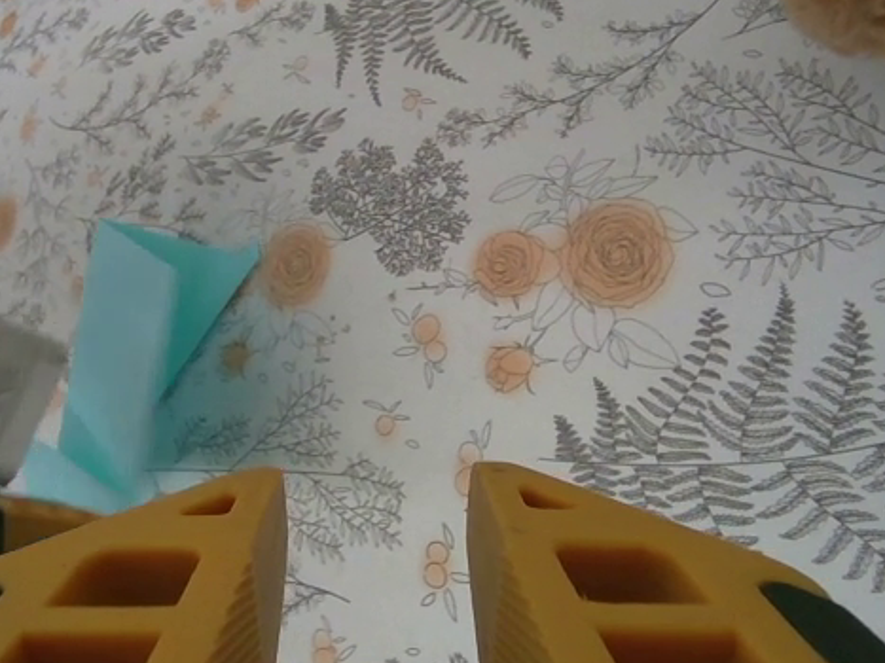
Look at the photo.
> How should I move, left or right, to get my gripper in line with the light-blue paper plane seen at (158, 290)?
Left.
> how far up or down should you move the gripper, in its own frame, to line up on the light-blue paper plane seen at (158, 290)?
Down: 11.3 centimetres.
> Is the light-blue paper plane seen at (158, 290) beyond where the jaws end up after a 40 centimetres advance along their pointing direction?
No.
